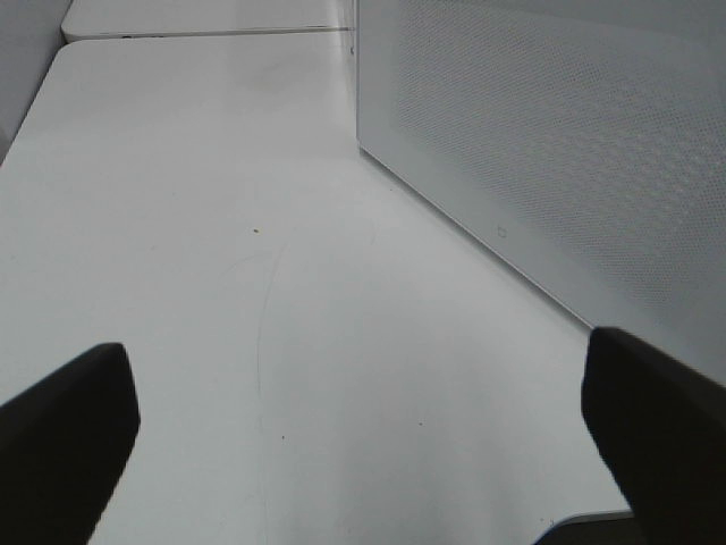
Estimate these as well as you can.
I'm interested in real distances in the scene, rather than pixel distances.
Prompt: how far pixel [310, 340] from pixel [505, 517]
Roughly is fine. Tell me briefly.
Response: Roughly 17 centimetres in a straight line.

Prompt: Depth to pixel [91, 164], please. Roughly is fine. Answer in a sentence.
Response: It's about 54 centimetres away.

Prompt: Am I right that pixel [505, 517] is closer to the camera than pixel [74, 80], or not?
Response: yes

Prompt: Which has the larger depth value, pixel [701, 334] or pixel [305, 42]? Answer in a sentence.
Response: Pixel [305, 42] is the farther one.

Prompt: What's the length of the vector from pixel [271, 460] to pixel [305, 42]? Roughly is fine. Answer in a sentence.
Response: The distance is about 50 centimetres.

Prompt: which is deeper pixel [310, 340] or pixel [271, 460]
Tell me briefly.
Response: pixel [310, 340]

Prompt: I need the actual distance from pixel [701, 334] to pixel [91, 164], not the on-screen one. Roughly is fine. Tell me briefly.
Response: About 52 centimetres, straight-line.

